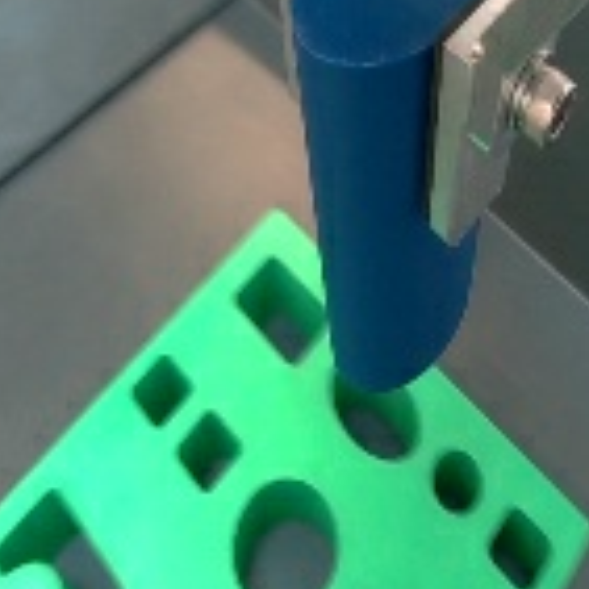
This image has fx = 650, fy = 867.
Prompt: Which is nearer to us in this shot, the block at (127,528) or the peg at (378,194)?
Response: the peg

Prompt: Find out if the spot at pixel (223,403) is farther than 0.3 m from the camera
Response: yep

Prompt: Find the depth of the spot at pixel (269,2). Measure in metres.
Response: 0.560 m

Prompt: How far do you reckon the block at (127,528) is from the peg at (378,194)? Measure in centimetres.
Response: 25.4 cm

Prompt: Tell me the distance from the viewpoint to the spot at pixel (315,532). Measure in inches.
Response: 14.8 in

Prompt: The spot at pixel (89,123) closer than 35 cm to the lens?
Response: nope

